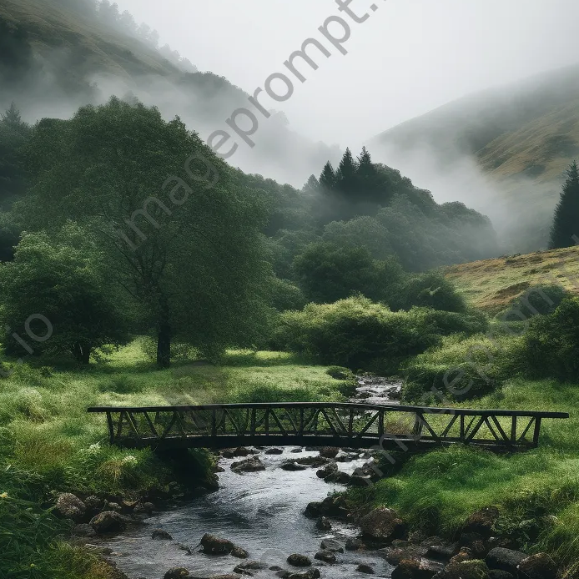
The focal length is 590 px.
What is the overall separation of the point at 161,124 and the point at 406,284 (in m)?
31.6

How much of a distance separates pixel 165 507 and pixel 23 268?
18152 mm

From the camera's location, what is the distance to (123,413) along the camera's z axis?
21175 mm

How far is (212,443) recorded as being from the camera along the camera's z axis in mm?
18728

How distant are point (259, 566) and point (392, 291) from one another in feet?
158

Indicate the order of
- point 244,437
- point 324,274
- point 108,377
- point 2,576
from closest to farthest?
point 2,576, point 244,437, point 108,377, point 324,274

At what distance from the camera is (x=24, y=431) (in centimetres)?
1864

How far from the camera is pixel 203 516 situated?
53.5 feet

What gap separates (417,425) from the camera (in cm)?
1902

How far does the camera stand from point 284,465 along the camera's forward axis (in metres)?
21.7

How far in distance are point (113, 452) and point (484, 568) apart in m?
11.9

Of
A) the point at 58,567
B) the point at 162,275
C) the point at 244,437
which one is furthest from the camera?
the point at 162,275

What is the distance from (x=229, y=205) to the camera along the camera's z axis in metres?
34.8

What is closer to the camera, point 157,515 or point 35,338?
point 157,515

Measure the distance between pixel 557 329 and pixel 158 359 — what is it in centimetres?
2179

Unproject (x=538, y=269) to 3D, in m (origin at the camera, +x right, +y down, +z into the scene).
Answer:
(26.61, -2.11, 63.17)

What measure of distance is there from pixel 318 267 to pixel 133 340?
27723 mm

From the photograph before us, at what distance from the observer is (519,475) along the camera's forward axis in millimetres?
15740

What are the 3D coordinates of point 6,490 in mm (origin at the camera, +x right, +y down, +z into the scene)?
(-3240, 2304, 6543)

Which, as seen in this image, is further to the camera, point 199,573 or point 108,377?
point 108,377

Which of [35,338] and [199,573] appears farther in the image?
[35,338]

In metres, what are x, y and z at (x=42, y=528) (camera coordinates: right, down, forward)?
(-2.99, 2.88, 6.87)

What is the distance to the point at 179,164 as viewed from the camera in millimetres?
33385
